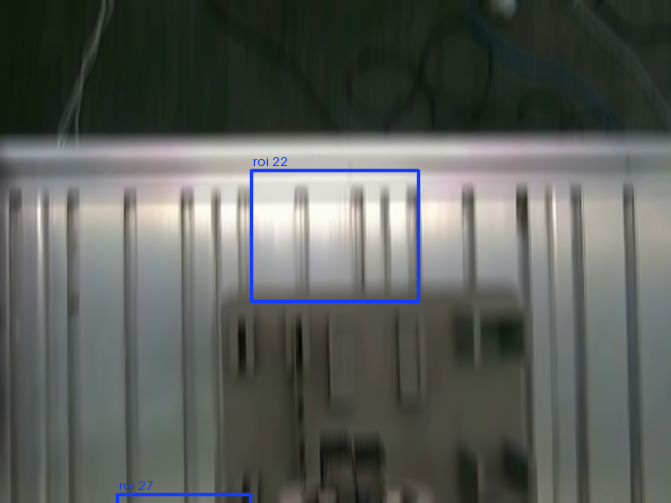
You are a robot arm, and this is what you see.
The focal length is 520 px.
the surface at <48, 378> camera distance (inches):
14
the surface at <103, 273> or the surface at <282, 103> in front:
surface at <103, 273>
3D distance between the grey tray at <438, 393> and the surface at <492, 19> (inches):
45
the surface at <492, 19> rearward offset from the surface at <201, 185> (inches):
35
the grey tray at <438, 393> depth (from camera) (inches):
14
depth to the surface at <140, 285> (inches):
14
